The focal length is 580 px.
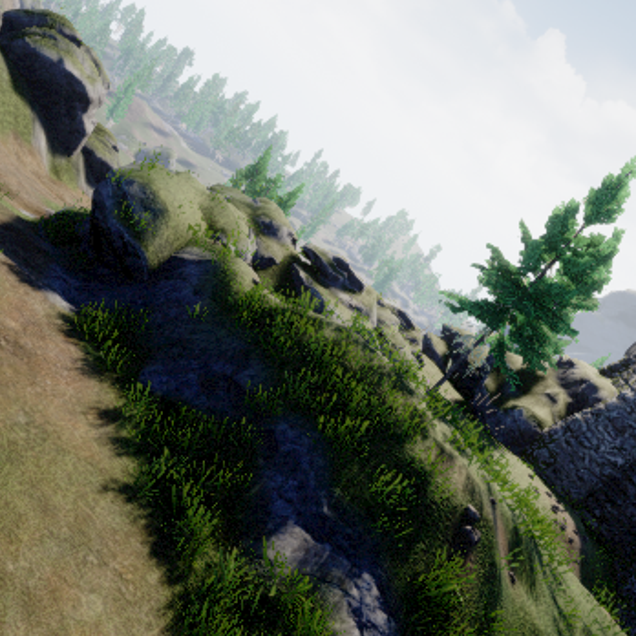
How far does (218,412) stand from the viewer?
1165cm

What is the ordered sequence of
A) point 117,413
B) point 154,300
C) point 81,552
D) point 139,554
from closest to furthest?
point 81,552 → point 139,554 → point 117,413 → point 154,300

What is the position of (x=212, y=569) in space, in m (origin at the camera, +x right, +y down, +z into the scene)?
(-1.59, 3.72, 8.76)

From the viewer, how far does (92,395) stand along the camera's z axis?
1075cm

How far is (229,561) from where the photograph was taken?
28.3ft

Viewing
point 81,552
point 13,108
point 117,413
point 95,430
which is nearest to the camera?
point 81,552

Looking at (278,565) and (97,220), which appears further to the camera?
(97,220)

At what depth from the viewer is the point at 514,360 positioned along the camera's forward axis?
34.3 meters

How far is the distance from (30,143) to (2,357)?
21407 millimetres

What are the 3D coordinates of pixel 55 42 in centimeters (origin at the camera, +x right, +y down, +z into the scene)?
(-1312, -1371, 2785)

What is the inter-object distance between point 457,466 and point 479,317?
1428 cm

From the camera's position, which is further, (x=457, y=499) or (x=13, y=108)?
(x=13, y=108)

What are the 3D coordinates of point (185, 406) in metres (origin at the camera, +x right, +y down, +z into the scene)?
(-2.53, 1.66, 10.97)

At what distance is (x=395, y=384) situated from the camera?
13.7 meters

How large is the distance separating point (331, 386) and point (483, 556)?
4.28 m

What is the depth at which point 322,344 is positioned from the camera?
42.8 feet

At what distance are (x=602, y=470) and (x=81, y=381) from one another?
2373cm

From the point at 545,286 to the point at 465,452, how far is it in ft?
41.3

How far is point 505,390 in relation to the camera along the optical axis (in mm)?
31765

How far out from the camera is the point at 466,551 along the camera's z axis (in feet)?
35.7

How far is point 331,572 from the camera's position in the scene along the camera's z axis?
935cm

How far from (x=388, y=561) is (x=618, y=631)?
1129 cm
